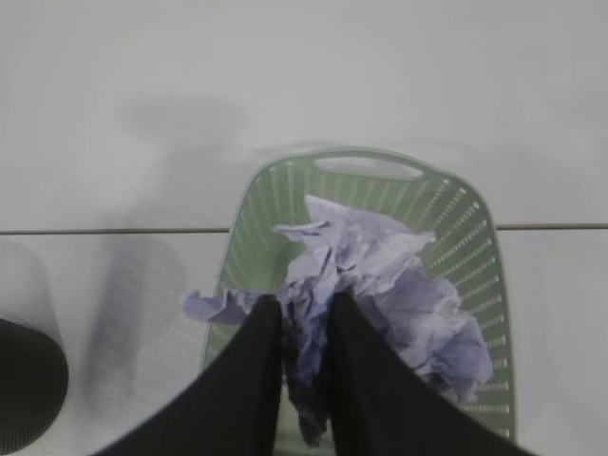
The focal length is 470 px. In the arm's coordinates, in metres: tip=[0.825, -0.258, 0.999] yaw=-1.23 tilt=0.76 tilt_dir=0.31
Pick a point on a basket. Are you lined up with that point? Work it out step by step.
Basket: pixel (391, 184)
Spot straight below the gripper: (301, 307)
Gap right in the image ≈ 0.067 m
Gap up in the image ≈ 0.098 m
Image right, in the arm's axes = (cos(yaw), sin(yaw)) = (cos(-1.23), sin(-1.23)) = (0.334, -0.942)
Image up, in the arm's axes = (-sin(yaw), cos(yaw)) = (0.942, 0.334)
Move = gap right × image right + gap up × image up = 0.067 × (0.334, -0.942) + 0.098 × (0.942, 0.334) = (0.115, -0.030) m
New position = tip + move = (0.825, -0.258) + (0.115, -0.030) = (0.940, -0.288) m
Distance to move = √(0.115² + (-0.030)²) = 0.119 m
Lined up (within 0.02 m)? 0.119 ≥ 0.02, so no
